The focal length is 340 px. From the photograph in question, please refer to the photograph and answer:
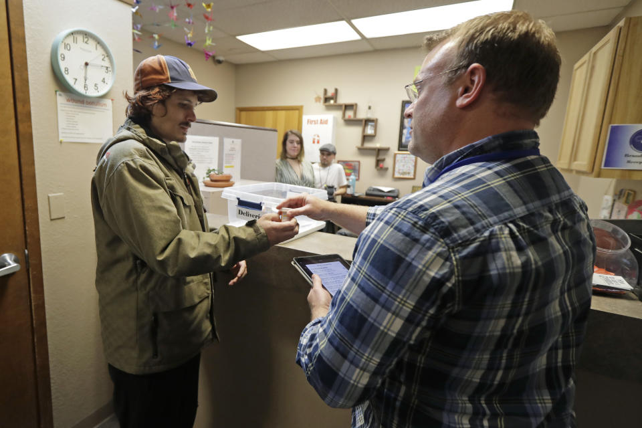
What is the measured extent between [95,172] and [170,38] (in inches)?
176

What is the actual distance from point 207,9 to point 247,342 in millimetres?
2707

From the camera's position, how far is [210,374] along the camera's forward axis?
1525mm

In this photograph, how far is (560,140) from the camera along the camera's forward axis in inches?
156

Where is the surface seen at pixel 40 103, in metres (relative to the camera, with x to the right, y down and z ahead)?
(-1.14, -0.45, 1.39)

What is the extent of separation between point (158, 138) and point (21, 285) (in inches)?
35.0

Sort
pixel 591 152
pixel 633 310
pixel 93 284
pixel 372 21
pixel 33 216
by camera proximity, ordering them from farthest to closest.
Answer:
pixel 372 21
pixel 591 152
pixel 93 284
pixel 33 216
pixel 633 310

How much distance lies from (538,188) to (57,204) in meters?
1.77

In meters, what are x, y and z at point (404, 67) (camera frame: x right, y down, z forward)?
(1.13, -1.97, 4.60)

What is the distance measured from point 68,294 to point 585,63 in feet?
12.3

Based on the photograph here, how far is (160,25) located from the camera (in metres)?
4.04

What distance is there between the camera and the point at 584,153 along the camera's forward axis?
2.33m

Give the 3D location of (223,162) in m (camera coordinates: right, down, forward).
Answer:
(-0.74, -0.39, 2.58)

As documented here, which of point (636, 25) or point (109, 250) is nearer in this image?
point (109, 250)

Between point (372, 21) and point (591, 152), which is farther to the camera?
point (372, 21)

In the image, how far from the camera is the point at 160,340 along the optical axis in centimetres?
103

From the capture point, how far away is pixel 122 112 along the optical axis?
5.64ft

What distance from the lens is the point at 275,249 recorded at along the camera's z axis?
1.22m

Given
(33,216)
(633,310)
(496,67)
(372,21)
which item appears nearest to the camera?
(496,67)

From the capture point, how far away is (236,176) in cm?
272

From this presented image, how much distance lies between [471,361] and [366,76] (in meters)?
4.86

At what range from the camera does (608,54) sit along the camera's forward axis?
6.64 feet
